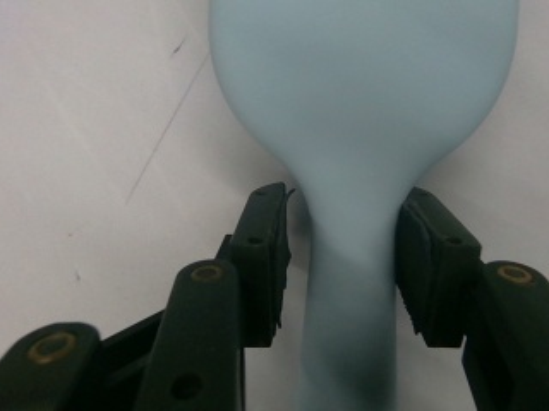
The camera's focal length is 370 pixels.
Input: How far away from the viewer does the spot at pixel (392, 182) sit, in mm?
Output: 84 millimetres
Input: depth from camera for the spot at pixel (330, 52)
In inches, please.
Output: 3.1 inches
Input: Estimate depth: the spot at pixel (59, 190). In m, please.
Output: 0.123 metres
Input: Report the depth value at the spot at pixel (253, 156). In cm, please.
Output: 11.6 centimetres
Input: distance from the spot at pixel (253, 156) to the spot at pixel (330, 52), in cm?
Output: 4.6 centimetres
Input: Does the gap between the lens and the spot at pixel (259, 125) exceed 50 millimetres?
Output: yep
